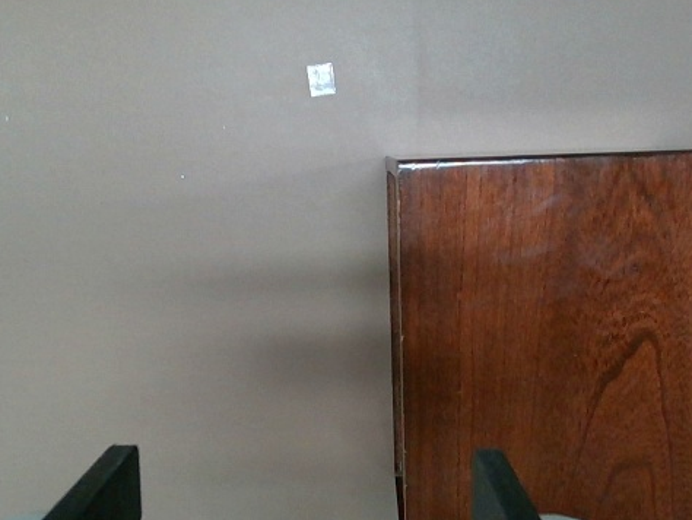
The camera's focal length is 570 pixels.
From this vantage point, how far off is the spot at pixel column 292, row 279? 57.2 cm
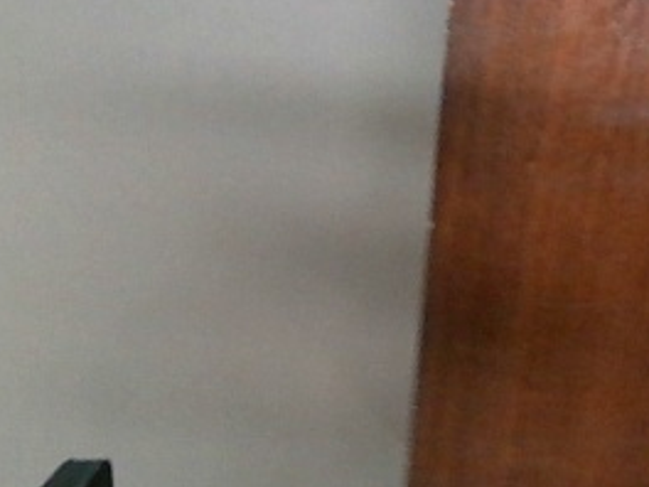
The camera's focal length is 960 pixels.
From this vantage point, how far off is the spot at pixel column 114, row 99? 59.1 cm
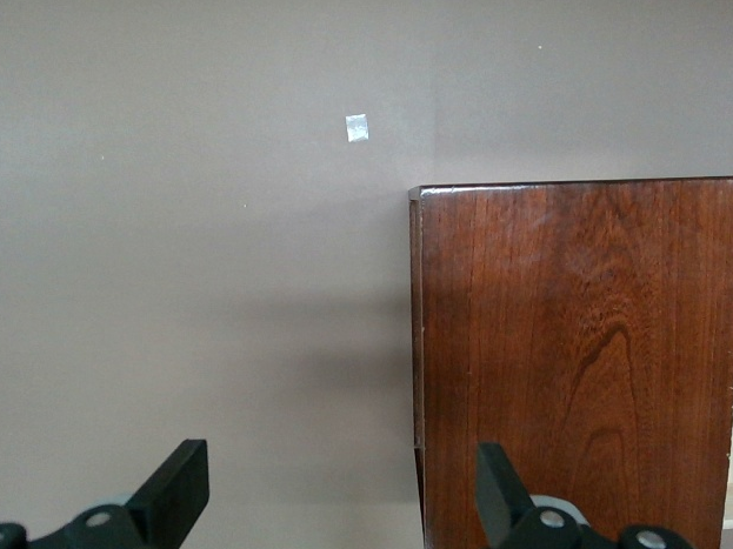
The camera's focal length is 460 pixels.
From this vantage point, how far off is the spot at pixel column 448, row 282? 35.5 cm
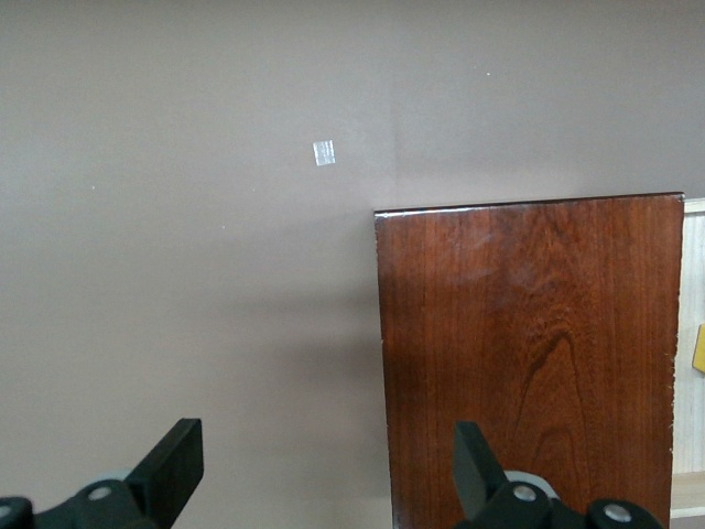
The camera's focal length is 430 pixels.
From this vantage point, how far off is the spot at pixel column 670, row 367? 36.7 cm
